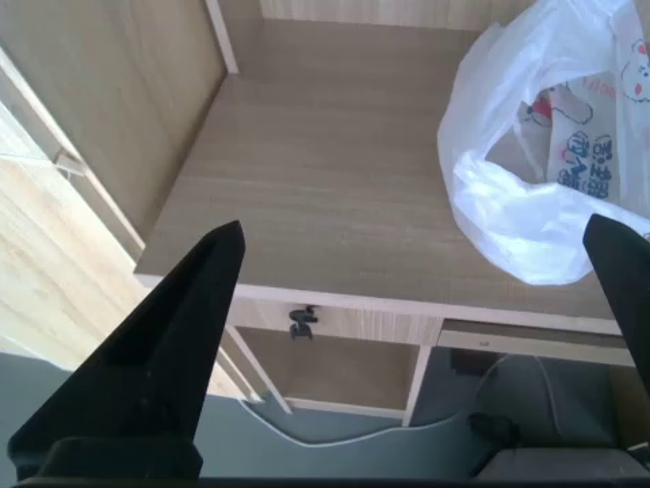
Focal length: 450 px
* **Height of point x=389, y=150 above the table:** 0.00 metres.
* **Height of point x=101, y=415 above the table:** 0.31 metres.
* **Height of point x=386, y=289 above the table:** 0.00 metres.
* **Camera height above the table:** 0.38 metres.
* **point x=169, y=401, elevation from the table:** 0.30 metres.
